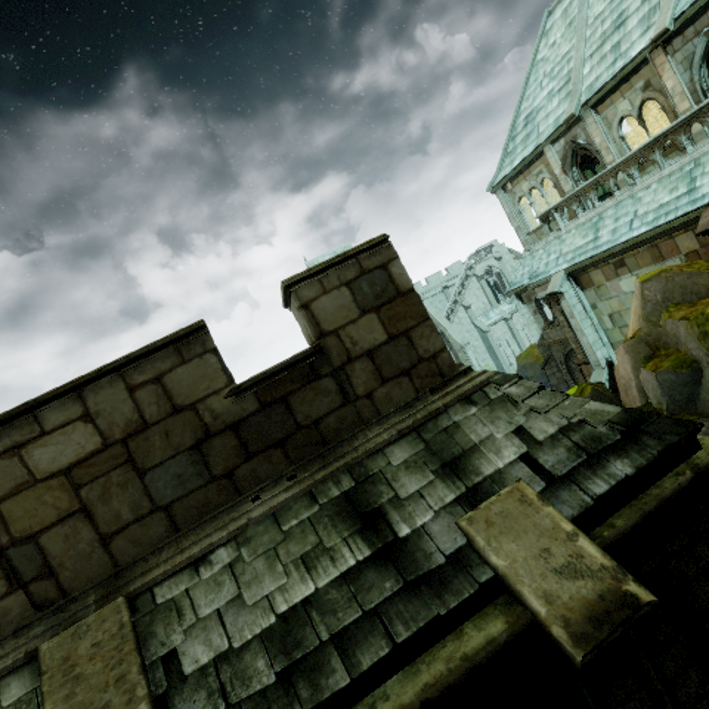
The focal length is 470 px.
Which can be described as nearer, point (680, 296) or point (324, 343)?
point (324, 343)

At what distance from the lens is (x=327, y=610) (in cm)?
414

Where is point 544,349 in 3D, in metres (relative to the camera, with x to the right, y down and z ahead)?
(10.94, -0.26, 27.30)

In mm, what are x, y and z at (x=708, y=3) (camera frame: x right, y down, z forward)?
(10613, -10506, 14441)

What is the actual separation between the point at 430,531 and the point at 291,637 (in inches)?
60.9

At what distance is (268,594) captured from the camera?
14.1 ft

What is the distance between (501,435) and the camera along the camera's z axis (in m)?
5.07

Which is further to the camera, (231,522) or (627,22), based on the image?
(627,22)

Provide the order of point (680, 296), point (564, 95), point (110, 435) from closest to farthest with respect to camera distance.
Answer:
1. point (110, 435)
2. point (680, 296)
3. point (564, 95)

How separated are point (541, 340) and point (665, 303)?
13.4 metres

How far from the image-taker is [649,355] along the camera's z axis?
14343 millimetres

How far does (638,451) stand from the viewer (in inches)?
185

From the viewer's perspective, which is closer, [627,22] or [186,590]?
[186,590]

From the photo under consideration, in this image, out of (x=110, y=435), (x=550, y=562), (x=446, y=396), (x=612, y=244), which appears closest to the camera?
(x=550, y=562)

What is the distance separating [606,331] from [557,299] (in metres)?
2.63

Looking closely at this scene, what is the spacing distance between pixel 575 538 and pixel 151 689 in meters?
3.85

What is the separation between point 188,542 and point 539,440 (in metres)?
3.77

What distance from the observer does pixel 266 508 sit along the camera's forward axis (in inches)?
189

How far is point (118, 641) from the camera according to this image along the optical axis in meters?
4.13

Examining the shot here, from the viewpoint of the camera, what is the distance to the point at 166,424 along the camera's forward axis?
488cm

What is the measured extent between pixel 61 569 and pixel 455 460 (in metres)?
4.03

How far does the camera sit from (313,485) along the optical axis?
4.91m

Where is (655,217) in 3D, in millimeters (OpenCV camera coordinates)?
(9796, -4432, 15526)
